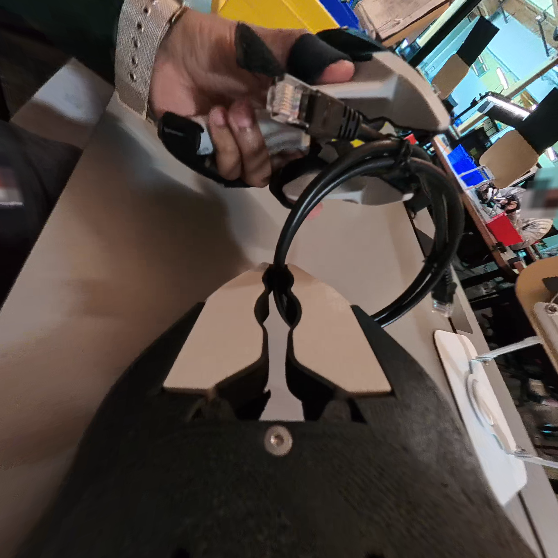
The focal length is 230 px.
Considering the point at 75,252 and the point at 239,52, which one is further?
the point at 75,252

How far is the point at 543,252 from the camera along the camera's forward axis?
296.1 centimetres

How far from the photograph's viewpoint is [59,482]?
10.4 cm

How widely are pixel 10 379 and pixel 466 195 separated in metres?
2.128

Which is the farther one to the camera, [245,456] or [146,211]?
[146,211]

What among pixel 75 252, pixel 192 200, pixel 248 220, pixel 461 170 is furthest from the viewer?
pixel 461 170

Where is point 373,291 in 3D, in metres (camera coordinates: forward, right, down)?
(0.334, 0.135, 0.018)

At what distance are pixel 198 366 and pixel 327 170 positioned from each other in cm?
9.2

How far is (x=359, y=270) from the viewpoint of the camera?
1.092ft

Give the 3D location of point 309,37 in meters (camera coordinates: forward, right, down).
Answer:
(0.124, 0.016, -0.128)

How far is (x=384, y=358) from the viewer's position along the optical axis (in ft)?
0.243

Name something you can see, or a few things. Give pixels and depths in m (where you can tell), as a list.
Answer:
- clear bracket (471, 407)
- beige table (121, 241): 0.160 m
- coiled black network cable (297, 217)

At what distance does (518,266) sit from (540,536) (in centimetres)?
148.7

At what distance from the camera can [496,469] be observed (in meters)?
0.326

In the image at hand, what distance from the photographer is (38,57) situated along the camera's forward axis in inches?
34.61

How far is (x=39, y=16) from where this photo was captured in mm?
151

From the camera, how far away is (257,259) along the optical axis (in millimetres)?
227

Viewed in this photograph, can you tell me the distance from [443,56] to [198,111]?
6.396 meters
